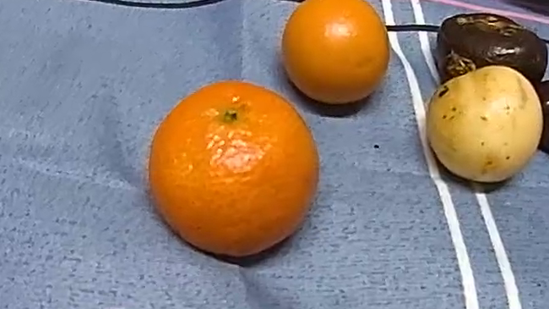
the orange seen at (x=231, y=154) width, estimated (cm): 4
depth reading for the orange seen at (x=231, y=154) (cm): 12
